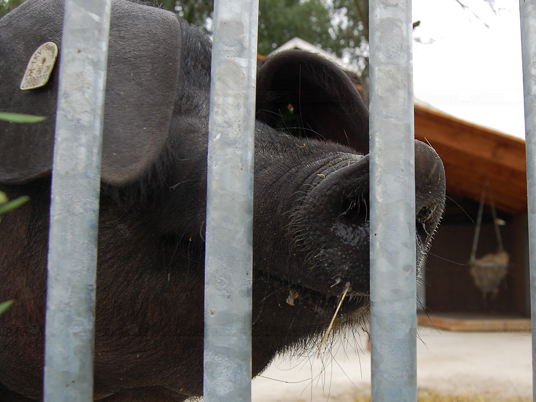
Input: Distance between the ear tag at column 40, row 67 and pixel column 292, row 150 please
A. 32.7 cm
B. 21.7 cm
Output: B.
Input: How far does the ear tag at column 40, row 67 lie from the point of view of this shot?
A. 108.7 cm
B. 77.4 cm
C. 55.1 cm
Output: C.
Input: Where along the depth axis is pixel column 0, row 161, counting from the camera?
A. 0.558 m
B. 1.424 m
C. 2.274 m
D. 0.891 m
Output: A.
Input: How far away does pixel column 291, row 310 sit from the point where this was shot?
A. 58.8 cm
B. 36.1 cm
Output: A.
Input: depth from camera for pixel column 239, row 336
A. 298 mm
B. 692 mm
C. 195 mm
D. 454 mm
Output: D.
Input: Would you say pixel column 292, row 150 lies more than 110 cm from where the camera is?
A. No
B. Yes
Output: A.
